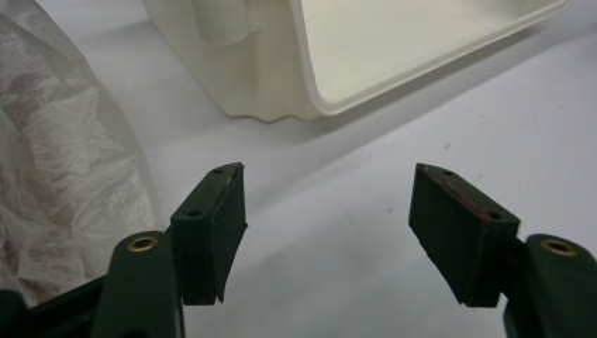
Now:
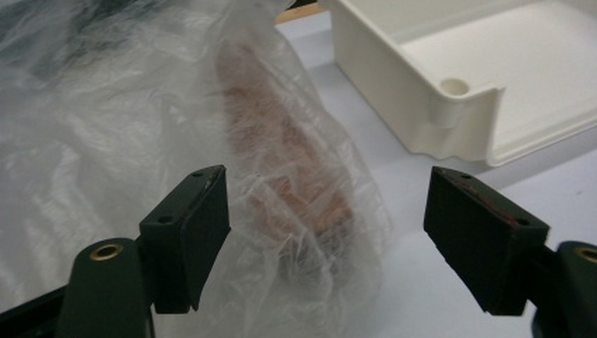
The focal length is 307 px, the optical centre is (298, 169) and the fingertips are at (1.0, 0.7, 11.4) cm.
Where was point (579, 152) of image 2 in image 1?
[443, 99]
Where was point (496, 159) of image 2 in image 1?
[328, 103]
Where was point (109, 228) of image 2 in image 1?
out of view
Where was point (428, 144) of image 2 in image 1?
[241, 96]
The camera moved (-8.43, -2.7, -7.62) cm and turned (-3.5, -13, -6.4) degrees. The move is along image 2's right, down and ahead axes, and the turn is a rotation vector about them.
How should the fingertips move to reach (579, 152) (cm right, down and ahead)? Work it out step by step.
Same point in image 1: (443, 99)
Lens distortion: small
With the camera's turn undone = (443, 99) rotated by (3.5, 13, 6.4) degrees = (553, 90)
Shift in y = 90 − 152 = -62 px
Pixels from centre = 90 − 169 = -79 px
Depth = (focal length × move down − pixels from centre × move ahead) ÷ shift = (307 × (-2.7) − (-79) × (-7.62)) ÷ (-62) = (-828.9 − 601.98) ÷ (-62) = -1430.88 ÷ (-62) = 23.1 cm
Right of the camera ≈ 21.4 cm
Down from the camera ≈ -1.3 cm
Offset = (right, down, depth) − fingertips = (21.4, -1.3, 23.1) − (1.0, 0.7, 11.4) = (20.4, -2.0, 11.7) cm
If I closed now, would that point be between the fingertips? no
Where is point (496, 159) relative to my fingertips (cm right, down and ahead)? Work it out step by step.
Same point in image 1: (328, 103)
Lens distortion: small
With the camera's turn undone = (328, 103) rotated by (3.5, 13, 6.4) degrees = (411, 87)
Shift in x = 411 − 496 = -85 px
Pixels from centre = 411 − 298 = 113 px
Depth = (focal length × move right − pixels from centre × move ahead) ÷ shift = (307 × (-8.43) − 113 × (-7.62)) ÷ (-85) = (-2588.01 − (-861.06)) ÷ (-85) = -1726.95 ÷ (-85) = 20.3 cm
Right of the camera ≈ 13.2 cm
Down from the camera ≈ -0.6 cm
Offset = (right, down, depth) − fingertips = (13.2, -0.6, 20.3) − (1.0, 0.7, 11.4) = (12.2, -1.3, 8.9) cm
If I closed now, would that point be between the fingertips? no
